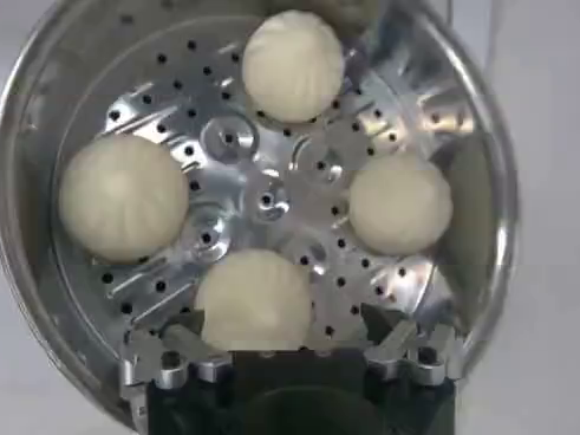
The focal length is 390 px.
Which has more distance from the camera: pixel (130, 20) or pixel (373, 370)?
Pixel (130, 20).
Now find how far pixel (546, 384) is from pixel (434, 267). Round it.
0.22 meters.
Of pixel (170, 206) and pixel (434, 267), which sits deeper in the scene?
Pixel (434, 267).
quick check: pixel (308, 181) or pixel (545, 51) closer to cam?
Pixel (308, 181).
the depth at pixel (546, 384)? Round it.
0.39 meters.
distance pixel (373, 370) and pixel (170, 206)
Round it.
0.15 meters.
